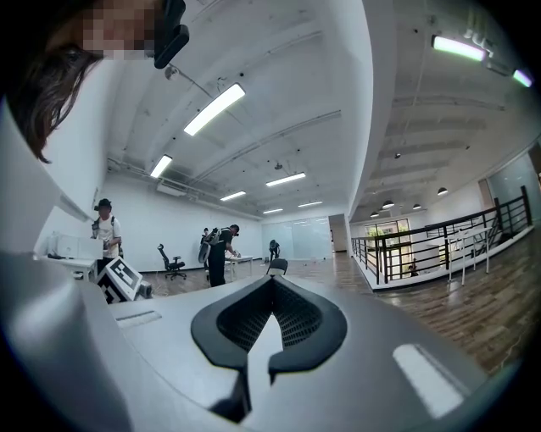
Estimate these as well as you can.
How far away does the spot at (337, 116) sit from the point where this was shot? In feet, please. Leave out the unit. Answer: 6.6
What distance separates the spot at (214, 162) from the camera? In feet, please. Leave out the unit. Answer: 11.6
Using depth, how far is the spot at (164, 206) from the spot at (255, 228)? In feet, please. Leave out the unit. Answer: 14.1
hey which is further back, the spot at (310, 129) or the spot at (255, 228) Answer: spot at (255, 228)
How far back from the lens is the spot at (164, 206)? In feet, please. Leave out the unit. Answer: 13.7
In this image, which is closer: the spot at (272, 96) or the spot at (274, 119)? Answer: spot at (272, 96)
